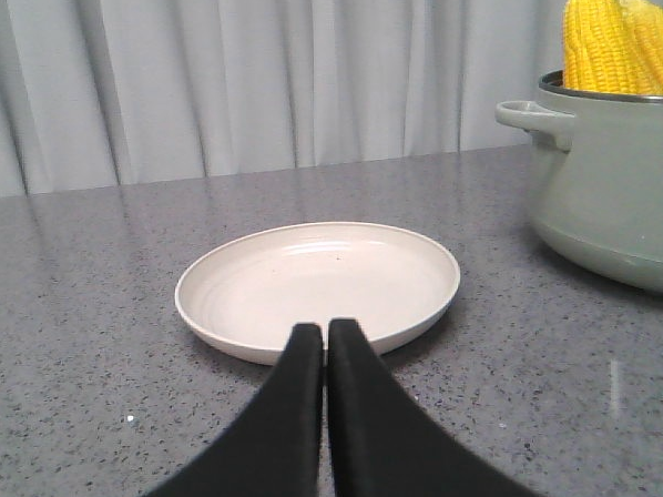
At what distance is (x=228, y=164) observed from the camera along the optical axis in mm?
779

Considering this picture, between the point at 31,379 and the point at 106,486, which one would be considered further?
the point at 31,379

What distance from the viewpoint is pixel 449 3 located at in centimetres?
73.7

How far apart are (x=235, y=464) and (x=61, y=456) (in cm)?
25.6

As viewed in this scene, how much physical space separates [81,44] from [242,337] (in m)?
0.53

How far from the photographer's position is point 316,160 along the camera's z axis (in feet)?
2.59

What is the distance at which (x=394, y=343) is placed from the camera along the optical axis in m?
0.32

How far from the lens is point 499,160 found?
2.460ft

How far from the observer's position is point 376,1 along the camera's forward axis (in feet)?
2.37

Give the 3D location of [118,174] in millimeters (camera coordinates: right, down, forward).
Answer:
(-299, -103, 767)

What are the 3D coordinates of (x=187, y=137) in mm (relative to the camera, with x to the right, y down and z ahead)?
(-199, -154, 755)

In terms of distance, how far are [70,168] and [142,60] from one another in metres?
0.18

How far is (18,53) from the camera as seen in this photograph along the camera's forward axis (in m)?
0.68

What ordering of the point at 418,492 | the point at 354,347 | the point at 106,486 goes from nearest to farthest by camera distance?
the point at 418,492
the point at 354,347
the point at 106,486

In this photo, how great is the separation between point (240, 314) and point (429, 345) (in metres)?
0.13

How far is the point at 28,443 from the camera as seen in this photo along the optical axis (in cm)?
29.1

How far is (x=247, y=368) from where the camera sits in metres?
0.34

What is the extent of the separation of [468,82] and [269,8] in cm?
29.2

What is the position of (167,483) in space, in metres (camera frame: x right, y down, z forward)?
(-0.019, 0.027, 0.065)

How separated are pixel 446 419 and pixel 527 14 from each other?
638 mm

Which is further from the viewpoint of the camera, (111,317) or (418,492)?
(111,317)

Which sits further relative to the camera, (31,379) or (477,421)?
(31,379)

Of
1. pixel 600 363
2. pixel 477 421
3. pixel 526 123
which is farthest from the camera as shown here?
pixel 526 123
